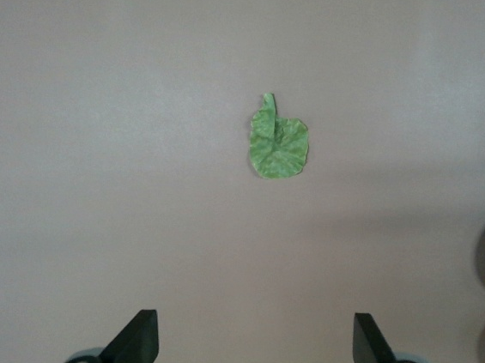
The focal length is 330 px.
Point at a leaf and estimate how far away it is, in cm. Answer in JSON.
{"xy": [279, 140], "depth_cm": 58.6}
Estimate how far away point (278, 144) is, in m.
0.587
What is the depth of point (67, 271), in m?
0.634
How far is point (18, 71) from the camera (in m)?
0.567
